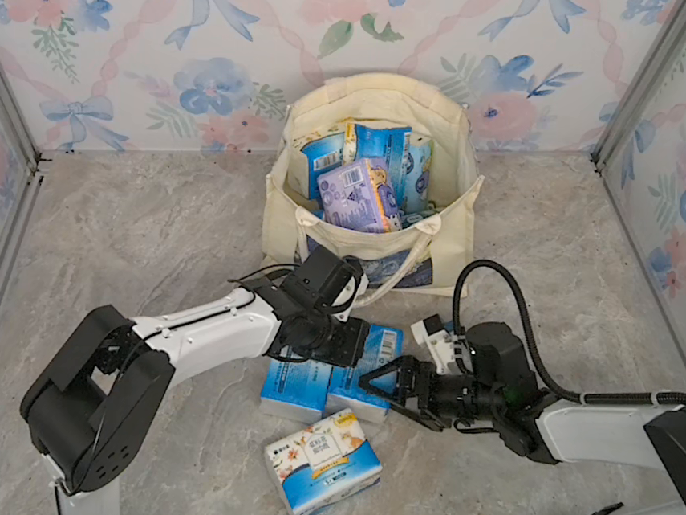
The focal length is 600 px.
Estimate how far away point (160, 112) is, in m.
1.193
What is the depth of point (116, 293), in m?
1.036
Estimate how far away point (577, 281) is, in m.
1.049
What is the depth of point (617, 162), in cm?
124.3
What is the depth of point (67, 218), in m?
1.133
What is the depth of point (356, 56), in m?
1.100
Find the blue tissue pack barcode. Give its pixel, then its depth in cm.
(371, 144), 90.4 cm
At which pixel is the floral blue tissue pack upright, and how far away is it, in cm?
(417, 151), 96.3 cm
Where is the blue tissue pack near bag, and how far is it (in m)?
(324, 154), 0.955 m
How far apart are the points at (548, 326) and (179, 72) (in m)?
0.791
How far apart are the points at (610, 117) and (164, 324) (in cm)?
105.6
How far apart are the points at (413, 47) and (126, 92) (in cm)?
54.8
